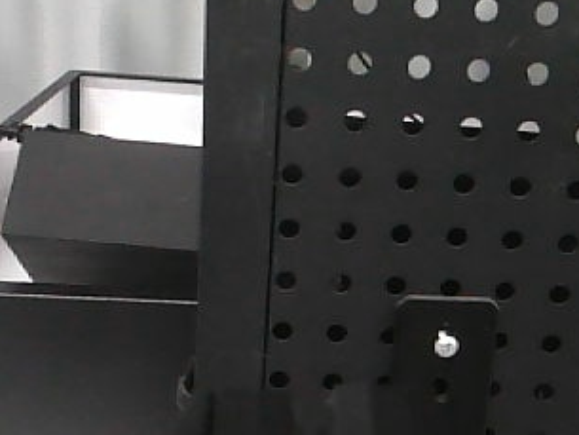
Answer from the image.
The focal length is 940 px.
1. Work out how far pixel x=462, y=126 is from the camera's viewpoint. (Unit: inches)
around 10.0 in
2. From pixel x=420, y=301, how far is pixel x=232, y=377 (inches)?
around 2.3 in
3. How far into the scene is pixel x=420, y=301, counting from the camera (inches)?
around 10.4 in
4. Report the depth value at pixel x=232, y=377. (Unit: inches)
around 10.8 in
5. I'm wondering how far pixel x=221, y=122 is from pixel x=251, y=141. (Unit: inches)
around 0.4 in
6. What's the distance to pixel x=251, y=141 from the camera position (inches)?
around 9.9 in
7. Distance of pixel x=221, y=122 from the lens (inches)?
around 9.8 in
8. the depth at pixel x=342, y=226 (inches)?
around 10.4 in
